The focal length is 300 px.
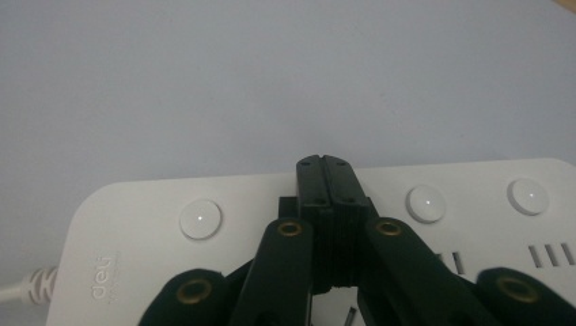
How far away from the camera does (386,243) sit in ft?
0.21

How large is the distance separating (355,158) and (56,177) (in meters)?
0.15

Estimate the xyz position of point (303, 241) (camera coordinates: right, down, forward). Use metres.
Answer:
(0.004, 0.018, 0.066)

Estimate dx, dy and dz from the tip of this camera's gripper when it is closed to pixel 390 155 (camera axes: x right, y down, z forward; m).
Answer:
(0.046, -0.010, 0.044)

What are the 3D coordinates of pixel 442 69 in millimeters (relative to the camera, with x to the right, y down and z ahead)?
(96, -58, 183)

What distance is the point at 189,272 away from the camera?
6.0cm

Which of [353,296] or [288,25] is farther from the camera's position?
[288,25]

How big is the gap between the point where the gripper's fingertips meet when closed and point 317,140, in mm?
50

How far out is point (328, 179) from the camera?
0.285 feet

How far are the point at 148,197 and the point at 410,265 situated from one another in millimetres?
91

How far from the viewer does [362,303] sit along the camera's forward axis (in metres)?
0.07

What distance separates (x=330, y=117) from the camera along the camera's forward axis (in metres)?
0.16

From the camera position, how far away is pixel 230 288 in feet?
0.20

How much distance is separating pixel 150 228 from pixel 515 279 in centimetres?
10.3

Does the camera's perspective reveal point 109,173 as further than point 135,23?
No

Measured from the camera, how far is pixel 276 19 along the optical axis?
0.634 feet

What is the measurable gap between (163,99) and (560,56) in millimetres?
252

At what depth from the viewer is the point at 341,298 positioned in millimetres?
80

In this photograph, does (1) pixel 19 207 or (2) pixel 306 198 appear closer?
(2) pixel 306 198

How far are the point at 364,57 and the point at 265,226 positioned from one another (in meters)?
0.13

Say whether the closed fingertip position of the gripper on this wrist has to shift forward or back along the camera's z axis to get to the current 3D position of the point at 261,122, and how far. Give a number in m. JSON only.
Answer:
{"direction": "forward", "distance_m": 0.048}

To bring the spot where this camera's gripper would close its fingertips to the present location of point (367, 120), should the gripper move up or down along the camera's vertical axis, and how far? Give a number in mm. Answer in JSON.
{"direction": "up", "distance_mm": 30}

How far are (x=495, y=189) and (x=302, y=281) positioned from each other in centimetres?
10.1

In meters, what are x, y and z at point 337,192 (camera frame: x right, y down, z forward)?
(0.013, 0.008, 0.079)

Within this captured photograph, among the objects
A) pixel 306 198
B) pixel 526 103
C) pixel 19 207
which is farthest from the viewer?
pixel 526 103

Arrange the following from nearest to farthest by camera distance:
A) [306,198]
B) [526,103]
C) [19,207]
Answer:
[306,198] < [19,207] < [526,103]

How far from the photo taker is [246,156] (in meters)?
0.15
